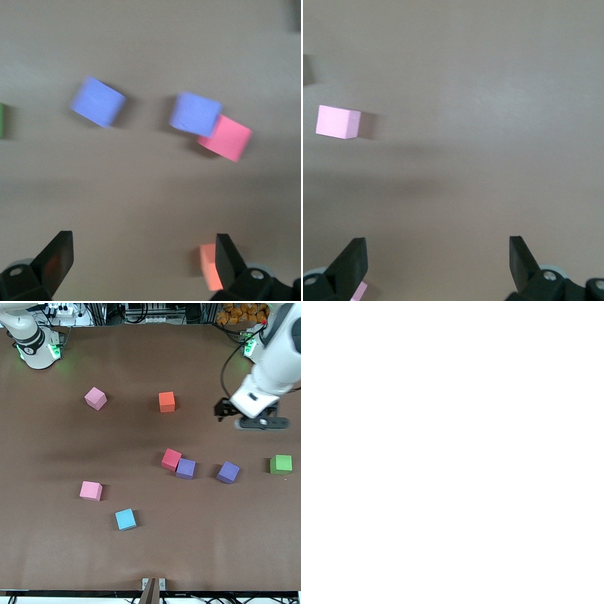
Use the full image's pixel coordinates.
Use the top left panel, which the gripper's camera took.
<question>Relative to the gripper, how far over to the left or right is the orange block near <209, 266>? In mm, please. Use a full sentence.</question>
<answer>To line the gripper up with the orange block near <209, 266>, it needs to move 103 mm right.</answer>
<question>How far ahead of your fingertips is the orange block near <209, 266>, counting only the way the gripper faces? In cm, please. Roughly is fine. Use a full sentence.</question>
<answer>Ignoring sideways offset, the orange block near <209, 266> is ahead of the fingertips along the approach axis by 28 cm.</answer>
